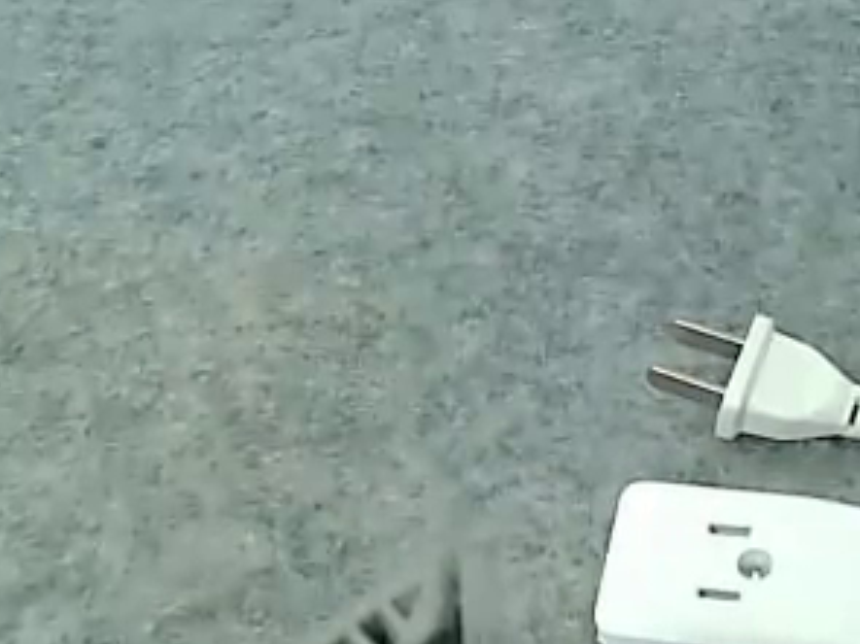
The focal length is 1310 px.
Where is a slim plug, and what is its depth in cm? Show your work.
Position in the image: (768, 383)
Edge pixels: (787, 439), (793, 338)
Size in the image = √((793 - 787)² + (439 - 338)²) = 101 px
True size ≈ 2.0 cm
Distance from the camera = focal length · true size / size in the image = 1310 · 2.0 / 101 = 25.9 cm
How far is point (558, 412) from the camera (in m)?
0.265
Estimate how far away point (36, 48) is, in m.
0.350
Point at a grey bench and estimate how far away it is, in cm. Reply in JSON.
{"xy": [112, 254], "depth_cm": 30.1}
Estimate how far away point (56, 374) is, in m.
0.281
